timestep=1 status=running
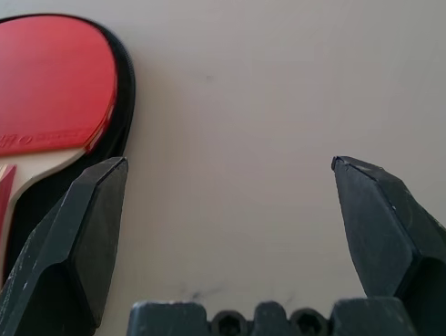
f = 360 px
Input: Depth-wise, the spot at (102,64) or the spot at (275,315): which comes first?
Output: Pretty sure it's the spot at (275,315).
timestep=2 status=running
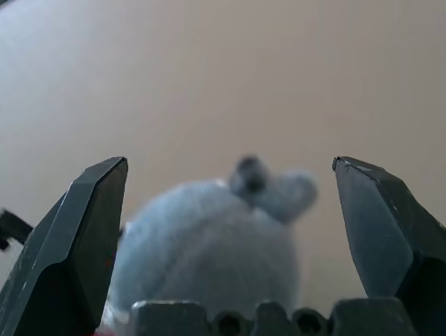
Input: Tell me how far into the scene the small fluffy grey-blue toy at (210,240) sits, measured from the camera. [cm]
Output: Approximately 12.1 cm.
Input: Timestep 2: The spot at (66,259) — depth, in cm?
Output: About 7.4 cm from the camera.
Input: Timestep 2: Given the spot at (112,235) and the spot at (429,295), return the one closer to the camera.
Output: The closer one is the spot at (429,295).
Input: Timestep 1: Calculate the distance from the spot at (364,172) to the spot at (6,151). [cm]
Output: 20.4 cm
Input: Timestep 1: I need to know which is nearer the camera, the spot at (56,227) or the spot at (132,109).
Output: The spot at (56,227), it seems.
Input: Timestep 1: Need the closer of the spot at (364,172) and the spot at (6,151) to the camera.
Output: The spot at (364,172), by the look of it.
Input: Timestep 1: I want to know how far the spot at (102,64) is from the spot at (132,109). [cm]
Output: Looks like 4.2 cm.
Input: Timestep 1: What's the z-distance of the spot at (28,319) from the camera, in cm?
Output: Roughly 6.4 cm.
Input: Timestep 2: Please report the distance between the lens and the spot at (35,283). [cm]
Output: 6.8 cm or so.
